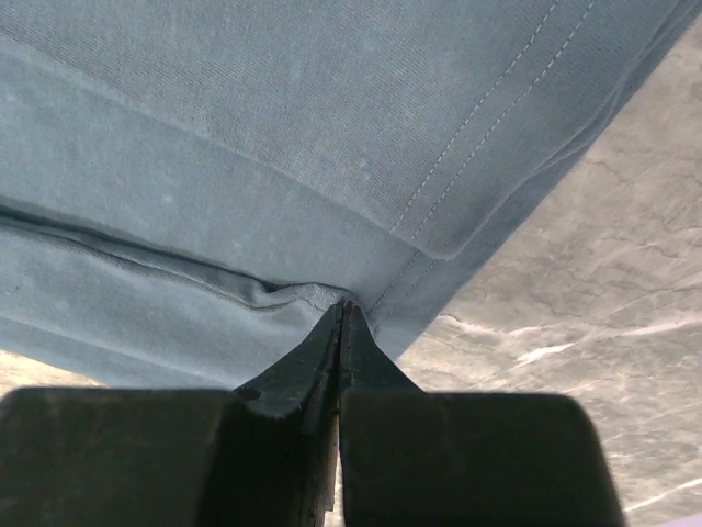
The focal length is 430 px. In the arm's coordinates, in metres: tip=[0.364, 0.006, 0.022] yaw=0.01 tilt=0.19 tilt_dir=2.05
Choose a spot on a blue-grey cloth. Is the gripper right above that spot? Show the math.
Blue-grey cloth: pixel (225, 167)
Going straight down, the gripper lands at: (346, 301)
Offset right in the picture ≈ -0.033 m
Offset up in the picture ≈ 0.050 m
Picture right, in the arm's axes = (cos(yaw), sin(yaw)) = (cos(0.01), sin(0.01)) = (1.000, 0.010)
Picture up, in the arm's axes = (-sin(yaw), cos(yaw)) = (-0.010, 1.000)
Move = offset right * picture right + offset up * picture up = -0.033 * (1.000, 0.010) + 0.050 * (-0.010, 1.000) = (-0.034, 0.050) m
Goal = tip + move = (0.364, 0.006) + (-0.034, 0.050) = (0.330, 0.056) m
Length of the move = sqrt((-0.034)^2 + 0.050^2) = 0.060 m
Lined up (within 0.02 m)? 0.060 >= 0.02, so no
